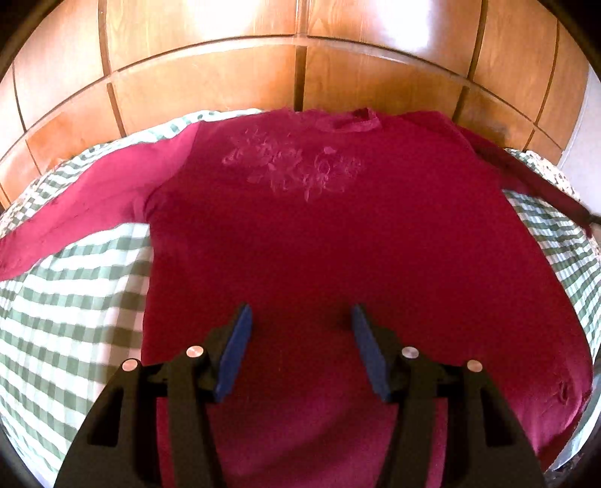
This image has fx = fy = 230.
How far off is pixel x=351, y=225 from whoever took this picture? ~6.7 inches
Pixel x=405, y=365 and pixel x=485, y=348: which one is nearer to the camera? pixel x=405, y=365
How far away does pixel x=351, y=330 sit from the point where this was shot? ~4.9 inches
Would you say pixel x=281, y=300 is behind pixel x=137, y=118, depth-wise, from the camera's view? no
